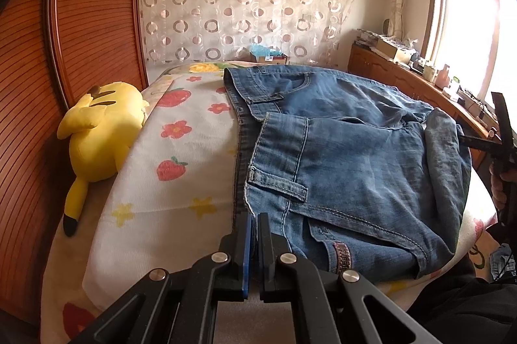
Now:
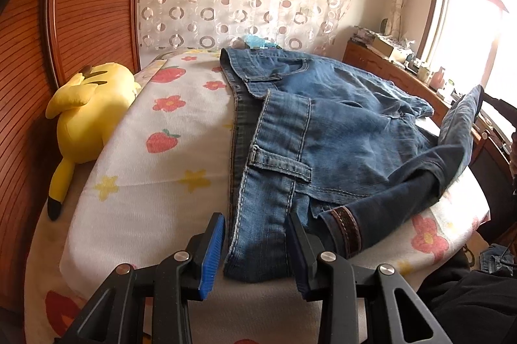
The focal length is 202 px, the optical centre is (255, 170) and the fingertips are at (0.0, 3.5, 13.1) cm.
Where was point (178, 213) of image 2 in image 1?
[188, 238]
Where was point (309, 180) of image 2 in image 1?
[304, 200]
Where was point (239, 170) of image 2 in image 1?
[241, 196]
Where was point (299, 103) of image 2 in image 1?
[296, 124]
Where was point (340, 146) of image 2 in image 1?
[339, 165]
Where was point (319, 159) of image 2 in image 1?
[317, 179]
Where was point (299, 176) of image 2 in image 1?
[294, 195]
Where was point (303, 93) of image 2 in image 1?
[304, 112]
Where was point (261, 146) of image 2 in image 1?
[258, 167]
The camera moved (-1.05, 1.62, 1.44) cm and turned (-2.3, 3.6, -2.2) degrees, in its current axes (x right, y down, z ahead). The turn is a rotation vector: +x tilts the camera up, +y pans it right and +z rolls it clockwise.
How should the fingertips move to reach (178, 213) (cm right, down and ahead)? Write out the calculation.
In image 1: (188, 238)
Lens distortion: too large to triangulate
Depth by eye ≈ 13.7 cm
Right of the camera ≈ -5.6 cm
Down from the camera ≈ 3.1 cm
Offset = (right, down, depth) - fingertips = (-5.6, 3.1, 13.7) - (0.0, 3.5, 13.1) = (-5.6, -0.4, 0.6) cm
Would the fingertips close on that exact spot? no
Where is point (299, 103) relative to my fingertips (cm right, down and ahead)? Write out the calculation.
In image 1: (296, 124)
Lens distortion: too large to triangulate
Depth by eye ≈ 19.5 cm
Right of the camera ≈ 4.5 cm
Down from the camera ≈ -6.9 cm
Offset = (right, down, depth) - fingertips = (4.5, -6.9, 19.5) - (0.0, 3.5, 13.1) = (4.5, -10.4, 6.4) cm
Would the fingertips close on that exact spot? no
